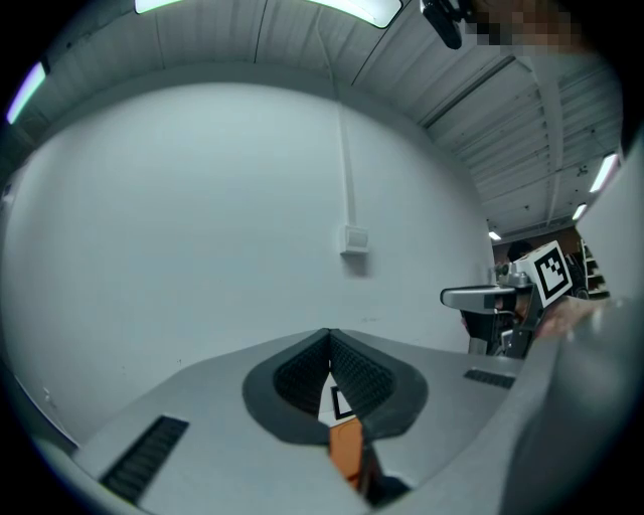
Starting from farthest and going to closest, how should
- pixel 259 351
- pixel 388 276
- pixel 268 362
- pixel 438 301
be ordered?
pixel 438 301 → pixel 388 276 → pixel 259 351 → pixel 268 362

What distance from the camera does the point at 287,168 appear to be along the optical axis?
1.540ft

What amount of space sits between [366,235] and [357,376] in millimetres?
445

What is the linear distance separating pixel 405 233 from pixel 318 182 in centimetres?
42.1

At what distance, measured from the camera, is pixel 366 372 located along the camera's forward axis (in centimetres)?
6.6

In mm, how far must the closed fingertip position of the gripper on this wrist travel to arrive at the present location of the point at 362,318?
416

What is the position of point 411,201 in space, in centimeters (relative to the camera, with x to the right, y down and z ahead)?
(43.6, -27.4, 67.1)

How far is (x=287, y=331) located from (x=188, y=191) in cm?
50.9

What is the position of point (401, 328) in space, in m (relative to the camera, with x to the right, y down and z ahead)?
(0.309, 0.284, 0.527)

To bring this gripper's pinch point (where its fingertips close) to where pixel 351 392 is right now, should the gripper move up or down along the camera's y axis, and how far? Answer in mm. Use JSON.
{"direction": "down", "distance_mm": 31}

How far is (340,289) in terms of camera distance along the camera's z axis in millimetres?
467

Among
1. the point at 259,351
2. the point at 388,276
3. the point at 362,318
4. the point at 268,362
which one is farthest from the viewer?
the point at 388,276

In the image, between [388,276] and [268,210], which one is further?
[388,276]

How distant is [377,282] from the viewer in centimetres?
52.0

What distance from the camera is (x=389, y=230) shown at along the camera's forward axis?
58.1 cm

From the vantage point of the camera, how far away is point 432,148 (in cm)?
96.7

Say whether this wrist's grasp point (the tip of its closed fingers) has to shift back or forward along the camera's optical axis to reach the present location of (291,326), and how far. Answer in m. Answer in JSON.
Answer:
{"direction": "forward", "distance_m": 0.288}

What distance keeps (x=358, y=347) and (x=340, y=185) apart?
21.82 inches

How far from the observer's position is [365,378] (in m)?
0.067

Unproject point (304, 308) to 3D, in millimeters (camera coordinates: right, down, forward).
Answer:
(-54, 148, 419)

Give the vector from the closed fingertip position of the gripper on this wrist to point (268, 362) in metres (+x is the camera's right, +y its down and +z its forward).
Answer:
(-0.035, -0.002, -0.048)

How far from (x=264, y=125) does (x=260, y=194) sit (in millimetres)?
334

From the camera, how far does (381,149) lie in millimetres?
672

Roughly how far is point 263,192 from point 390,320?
62.2 cm

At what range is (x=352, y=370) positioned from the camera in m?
0.077

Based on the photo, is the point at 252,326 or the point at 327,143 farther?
the point at 327,143
